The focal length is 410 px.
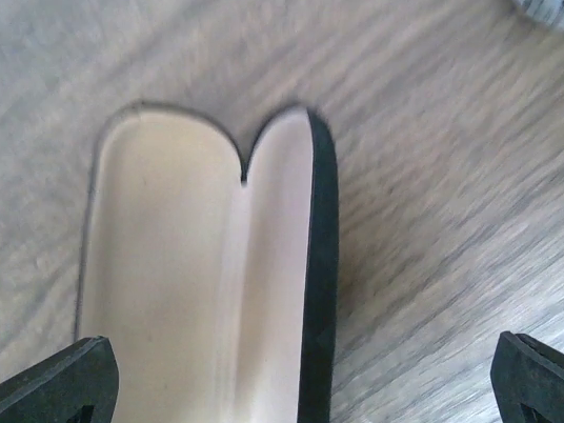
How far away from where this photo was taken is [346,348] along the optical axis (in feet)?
0.553

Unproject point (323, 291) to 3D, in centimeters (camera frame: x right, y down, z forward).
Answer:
(1.3, 2.4, 12.5)

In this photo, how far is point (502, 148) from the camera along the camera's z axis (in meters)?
0.156

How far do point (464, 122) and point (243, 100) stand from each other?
9.7cm

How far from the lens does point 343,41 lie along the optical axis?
179mm

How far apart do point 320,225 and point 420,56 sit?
0.306 ft

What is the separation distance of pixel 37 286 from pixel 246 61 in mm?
158

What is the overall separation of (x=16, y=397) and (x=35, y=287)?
17.6 cm

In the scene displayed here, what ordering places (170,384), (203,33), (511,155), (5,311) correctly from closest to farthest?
(511,155), (170,384), (203,33), (5,311)

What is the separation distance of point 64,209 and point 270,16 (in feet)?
0.468

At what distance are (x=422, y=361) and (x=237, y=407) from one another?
7.9cm

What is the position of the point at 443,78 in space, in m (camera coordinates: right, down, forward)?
(0.066, -0.054, 0.165)

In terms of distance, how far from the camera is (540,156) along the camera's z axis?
152 mm

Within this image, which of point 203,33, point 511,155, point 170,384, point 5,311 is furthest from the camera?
point 5,311

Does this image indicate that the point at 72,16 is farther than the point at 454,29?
Yes

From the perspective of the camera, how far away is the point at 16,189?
229 mm

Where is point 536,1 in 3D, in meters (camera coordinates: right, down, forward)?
(0.090, -0.074, 0.139)

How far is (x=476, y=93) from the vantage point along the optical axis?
16.0 cm

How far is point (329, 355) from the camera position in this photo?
126 millimetres

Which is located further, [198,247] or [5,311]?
[5,311]

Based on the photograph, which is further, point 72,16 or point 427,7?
point 72,16

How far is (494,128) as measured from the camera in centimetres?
15.8

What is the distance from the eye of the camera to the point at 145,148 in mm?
165
